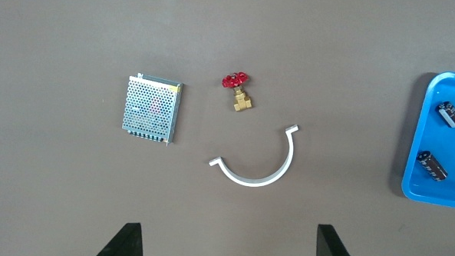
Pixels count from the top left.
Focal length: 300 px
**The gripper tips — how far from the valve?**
0.436 m.

